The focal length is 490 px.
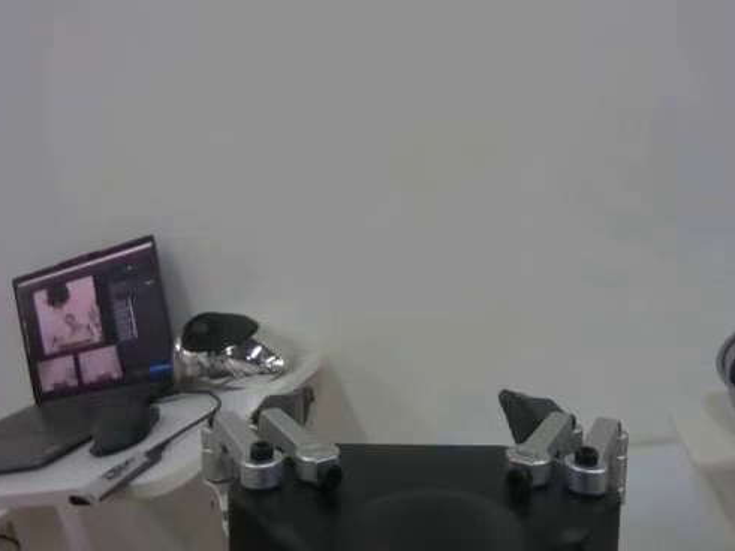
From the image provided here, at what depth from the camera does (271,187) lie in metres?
0.790

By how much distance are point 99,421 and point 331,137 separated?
499mm

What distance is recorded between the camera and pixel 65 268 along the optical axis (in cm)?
95.0

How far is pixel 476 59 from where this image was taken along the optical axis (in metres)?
0.652

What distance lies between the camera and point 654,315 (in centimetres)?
61.6

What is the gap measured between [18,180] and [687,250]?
1.158 meters

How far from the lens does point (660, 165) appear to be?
0.589 m

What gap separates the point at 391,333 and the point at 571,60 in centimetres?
44.5

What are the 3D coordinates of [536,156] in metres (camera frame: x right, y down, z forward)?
(0.225, -0.157, 0.642)

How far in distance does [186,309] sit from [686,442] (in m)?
0.781

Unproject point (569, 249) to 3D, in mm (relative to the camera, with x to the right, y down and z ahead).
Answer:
(270, -35, 643)

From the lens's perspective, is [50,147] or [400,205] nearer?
[400,205]

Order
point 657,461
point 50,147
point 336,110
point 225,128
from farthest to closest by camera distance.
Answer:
1. point 50,147
2. point 225,128
3. point 336,110
4. point 657,461

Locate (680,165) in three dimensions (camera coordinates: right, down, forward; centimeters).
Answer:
(38.4, -13.5, 58.1)

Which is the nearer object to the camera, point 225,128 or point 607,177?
point 607,177

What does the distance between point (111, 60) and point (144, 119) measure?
119 millimetres

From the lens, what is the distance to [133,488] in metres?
0.488

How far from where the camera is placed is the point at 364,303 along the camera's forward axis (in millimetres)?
760

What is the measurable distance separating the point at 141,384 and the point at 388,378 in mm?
454

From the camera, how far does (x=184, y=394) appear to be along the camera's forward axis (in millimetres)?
775

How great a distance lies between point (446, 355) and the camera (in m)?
0.725

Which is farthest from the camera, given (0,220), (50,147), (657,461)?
(0,220)

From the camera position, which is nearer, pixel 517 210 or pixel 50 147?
pixel 517 210
